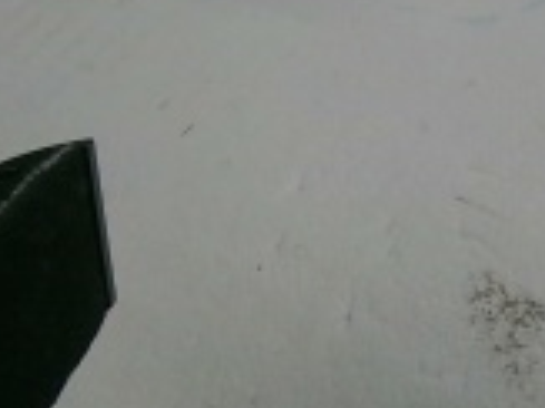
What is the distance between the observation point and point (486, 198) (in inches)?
7.22

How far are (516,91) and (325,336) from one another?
91 millimetres

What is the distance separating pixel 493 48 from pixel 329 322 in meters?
0.102

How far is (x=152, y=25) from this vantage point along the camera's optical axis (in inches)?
9.99

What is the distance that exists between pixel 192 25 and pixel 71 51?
4.1 cm

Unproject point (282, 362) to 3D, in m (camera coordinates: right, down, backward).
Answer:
(0.003, 0.035, -0.169)

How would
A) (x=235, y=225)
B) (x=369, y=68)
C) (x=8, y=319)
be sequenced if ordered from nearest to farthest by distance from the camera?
1. (x=8, y=319)
2. (x=235, y=225)
3. (x=369, y=68)

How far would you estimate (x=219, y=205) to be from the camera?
200mm

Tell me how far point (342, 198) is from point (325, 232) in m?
0.011

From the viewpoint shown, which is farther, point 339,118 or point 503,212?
point 339,118

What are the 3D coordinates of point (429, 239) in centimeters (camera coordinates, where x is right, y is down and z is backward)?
(3.9, 0.9, -18.0)

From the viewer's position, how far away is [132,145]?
22.1 cm

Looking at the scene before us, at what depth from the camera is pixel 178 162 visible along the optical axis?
0.212 metres

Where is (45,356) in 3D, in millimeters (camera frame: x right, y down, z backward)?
(-25, 17, -86)

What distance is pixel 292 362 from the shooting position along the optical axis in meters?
0.169

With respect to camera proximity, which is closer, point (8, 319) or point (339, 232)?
point (8, 319)

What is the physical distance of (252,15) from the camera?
9.72 inches

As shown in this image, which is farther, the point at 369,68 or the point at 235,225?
the point at 369,68

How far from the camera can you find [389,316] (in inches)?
6.70

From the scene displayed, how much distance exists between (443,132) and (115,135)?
97 millimetres

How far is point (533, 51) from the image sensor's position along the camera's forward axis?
8.30 inches

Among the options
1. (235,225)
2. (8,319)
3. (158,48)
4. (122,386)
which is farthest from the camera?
(158,48)

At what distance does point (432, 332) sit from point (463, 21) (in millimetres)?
109
